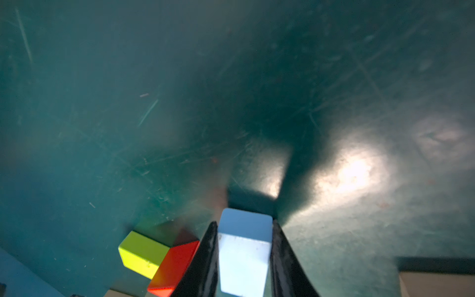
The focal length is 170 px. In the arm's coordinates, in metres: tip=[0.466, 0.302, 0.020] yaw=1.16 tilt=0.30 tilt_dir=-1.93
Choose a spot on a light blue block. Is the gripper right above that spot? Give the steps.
Light blue block: pixel (245, 228)
Going straight down, the gripper lands at: (244, 241)
Offset right in the image ≈ 0.001 m
Offset up in the image ≈ 0.018 m
Image right, in the arm's axes = (cos(yaw), sin(yaw)) = (cos(1.16), sin(1.16)) = (0.399, 0.917)
Image up, in the arm's axes = (-sin(yaw), cos(yaw)) = (-0.917, 0.399)
Move = offset right × image right + offset up × image up = 0.001 × (0.399, 0.917) + 0.018 × (-0.917, 0.399) = (-0.016, 0.008) m
New position = tip + move = (0.466, 0.302) + (-0.016, 0.008) = (0.450, 0.310) m
Length of the move = √((-0.016)² + 0.008²) = 0.018 m
Lined up (within 0.02 m)? 0.018 < 0.02, so yes
